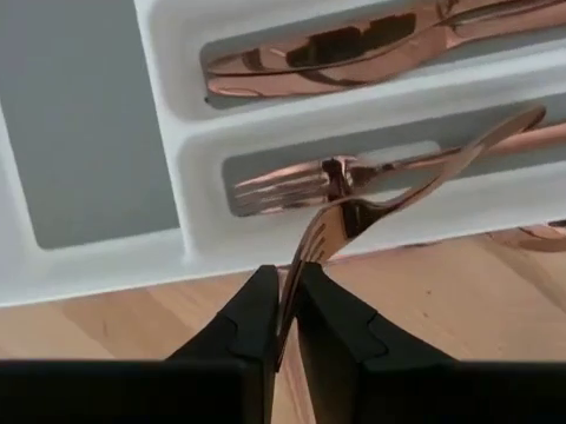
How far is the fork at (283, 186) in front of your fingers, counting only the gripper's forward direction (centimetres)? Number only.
9.1

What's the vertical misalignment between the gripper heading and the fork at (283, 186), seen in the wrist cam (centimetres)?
0.3 up

